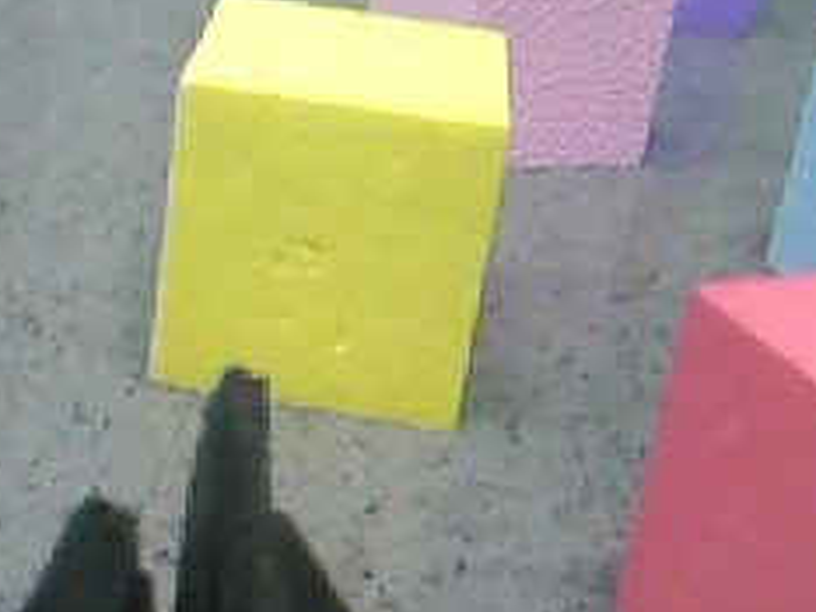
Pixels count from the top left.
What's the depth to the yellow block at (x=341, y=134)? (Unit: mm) 306mm
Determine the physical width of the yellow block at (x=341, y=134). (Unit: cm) 5.9cm
